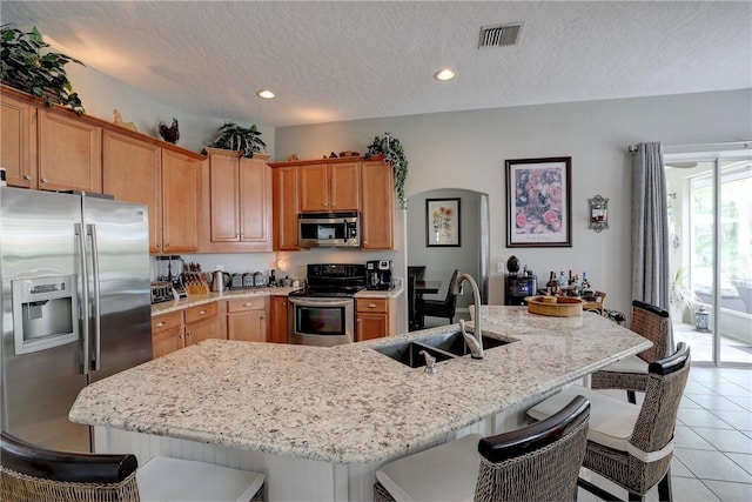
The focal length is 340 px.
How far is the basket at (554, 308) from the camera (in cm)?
219.3
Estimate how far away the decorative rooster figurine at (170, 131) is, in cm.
342.6
